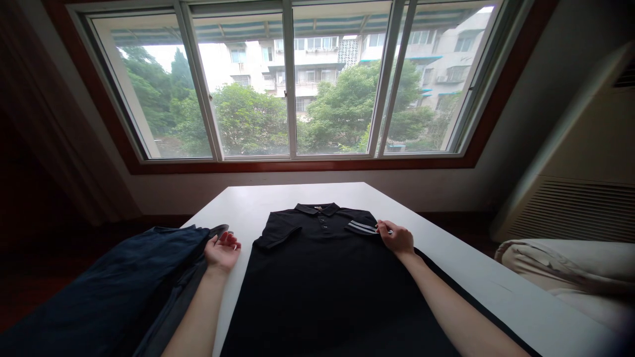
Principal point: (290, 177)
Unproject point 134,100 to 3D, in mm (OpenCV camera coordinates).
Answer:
(-1431, -942, 1418)

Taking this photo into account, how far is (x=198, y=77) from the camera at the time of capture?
3.805 feet

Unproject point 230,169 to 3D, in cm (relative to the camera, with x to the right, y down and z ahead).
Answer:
(-62.6, -10.8, 163.2)

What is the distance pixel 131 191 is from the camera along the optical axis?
6.015 ft

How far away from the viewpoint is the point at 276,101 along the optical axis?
7.160 m

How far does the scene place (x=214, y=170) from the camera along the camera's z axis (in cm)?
162.8

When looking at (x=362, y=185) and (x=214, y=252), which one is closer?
(x=214, y=252)

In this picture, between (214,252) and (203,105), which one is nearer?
(214,252)

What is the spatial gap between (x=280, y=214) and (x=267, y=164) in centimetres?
100.4

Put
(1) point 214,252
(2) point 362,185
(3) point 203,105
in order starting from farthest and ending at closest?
(3) point 203,105, (2) point 362,185, (1) point 214,252

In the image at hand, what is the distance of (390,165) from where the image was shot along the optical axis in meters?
1.538

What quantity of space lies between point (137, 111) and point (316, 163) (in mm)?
1813

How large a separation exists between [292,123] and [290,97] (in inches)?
9.76

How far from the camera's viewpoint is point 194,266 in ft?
1.252

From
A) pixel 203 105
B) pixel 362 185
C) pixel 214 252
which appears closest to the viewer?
pixel 214 252

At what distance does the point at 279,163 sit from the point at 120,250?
123.0cm

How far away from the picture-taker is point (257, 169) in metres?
1.642

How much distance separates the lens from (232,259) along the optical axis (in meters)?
0.392

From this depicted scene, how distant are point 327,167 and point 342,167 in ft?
0.477

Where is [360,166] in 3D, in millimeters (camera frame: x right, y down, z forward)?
(704, -151, 1535)

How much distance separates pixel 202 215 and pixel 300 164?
1.062 m

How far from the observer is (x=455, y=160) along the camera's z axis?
60.05 inches
